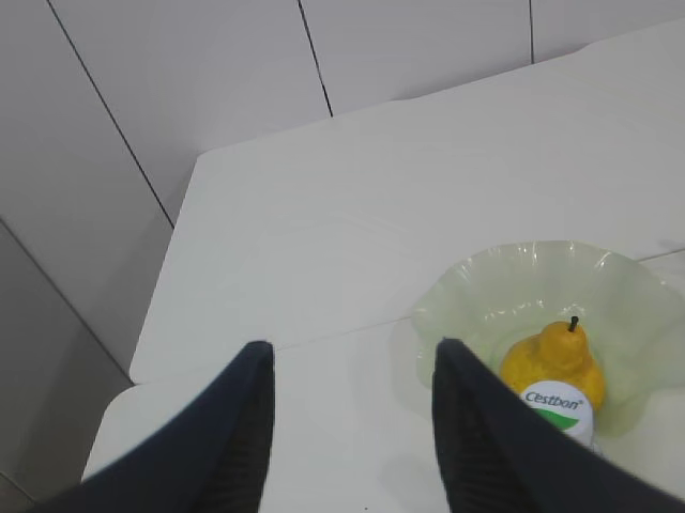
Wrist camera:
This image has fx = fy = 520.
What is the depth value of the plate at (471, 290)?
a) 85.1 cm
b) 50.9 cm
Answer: b
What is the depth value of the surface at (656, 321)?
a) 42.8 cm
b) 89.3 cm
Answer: a
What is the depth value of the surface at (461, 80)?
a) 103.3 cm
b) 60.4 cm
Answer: a
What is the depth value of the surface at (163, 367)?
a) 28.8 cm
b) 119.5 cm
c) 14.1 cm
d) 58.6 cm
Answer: d
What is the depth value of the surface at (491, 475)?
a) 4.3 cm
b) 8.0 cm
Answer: b
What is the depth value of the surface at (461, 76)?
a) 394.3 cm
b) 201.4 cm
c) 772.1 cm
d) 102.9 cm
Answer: d
